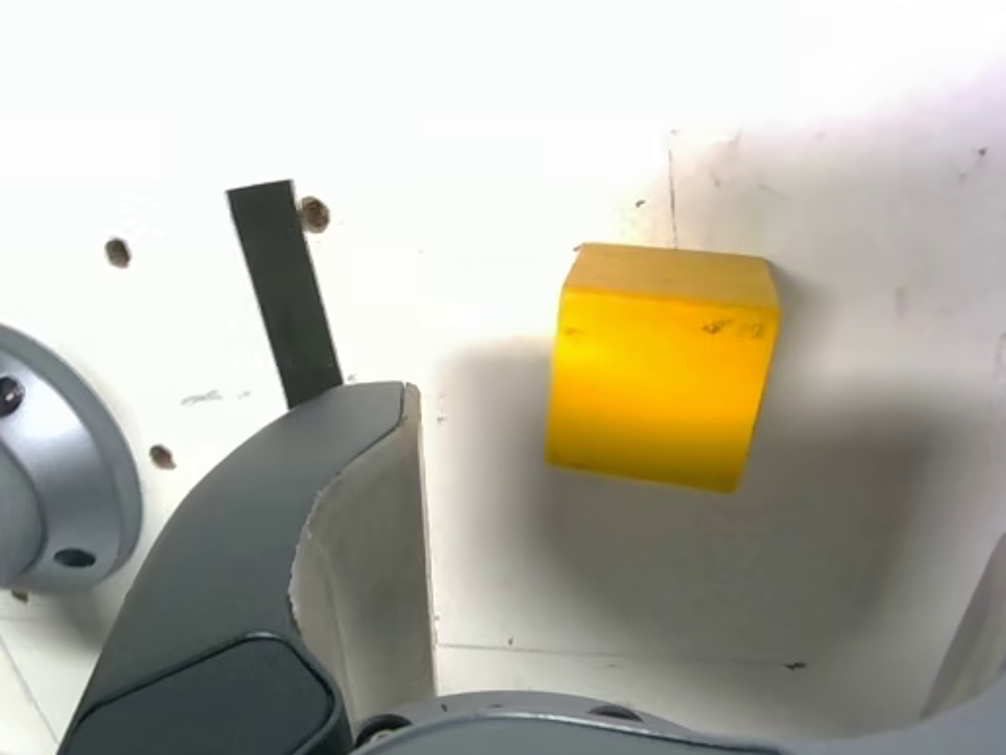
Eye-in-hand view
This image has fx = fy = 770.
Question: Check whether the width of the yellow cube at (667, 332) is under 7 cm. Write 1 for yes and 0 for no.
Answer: 1

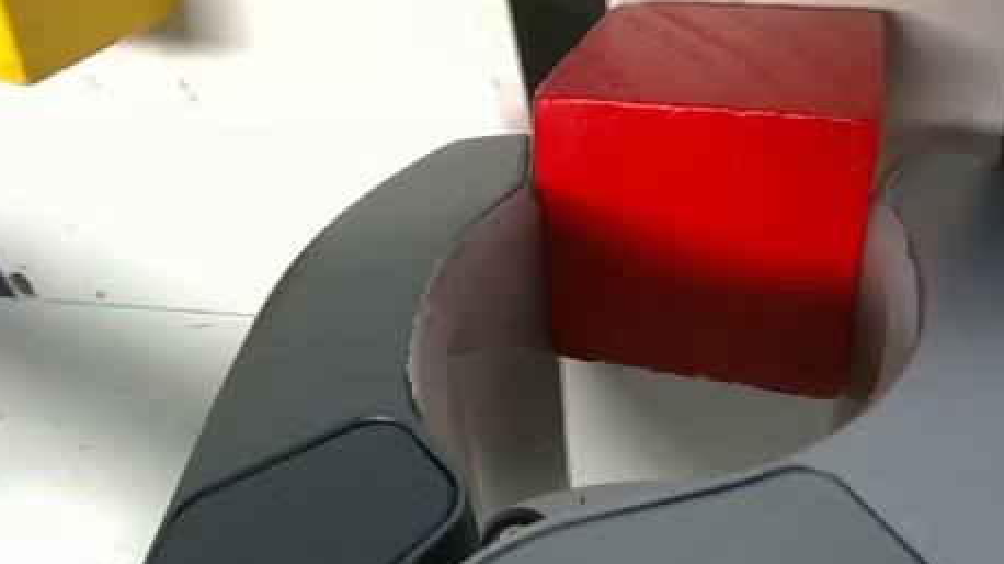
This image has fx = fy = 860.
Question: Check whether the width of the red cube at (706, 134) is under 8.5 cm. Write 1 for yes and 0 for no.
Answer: 1

